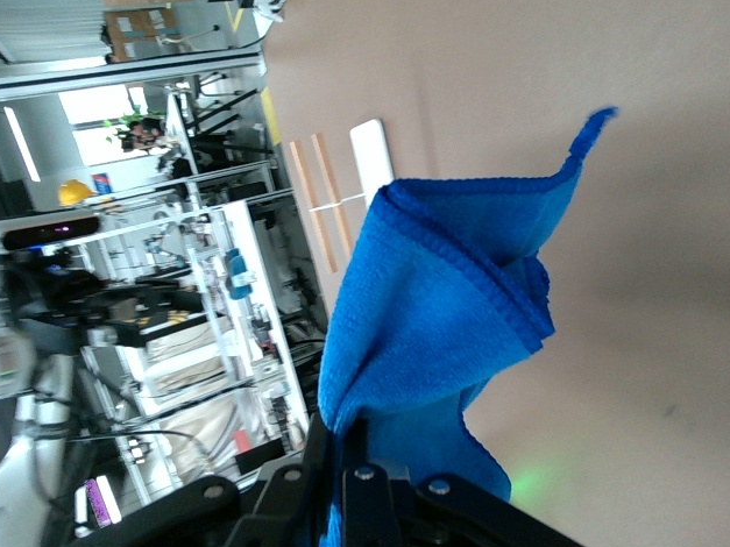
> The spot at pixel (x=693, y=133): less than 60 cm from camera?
yep
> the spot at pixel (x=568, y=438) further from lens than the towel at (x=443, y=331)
yep
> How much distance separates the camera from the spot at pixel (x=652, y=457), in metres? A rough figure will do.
~0.46 m
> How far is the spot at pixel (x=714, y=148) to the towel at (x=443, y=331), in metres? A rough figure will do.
~0.33 m
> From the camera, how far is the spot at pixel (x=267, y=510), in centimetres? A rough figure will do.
~10 cm
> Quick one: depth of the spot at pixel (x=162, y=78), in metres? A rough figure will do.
~1.14 m
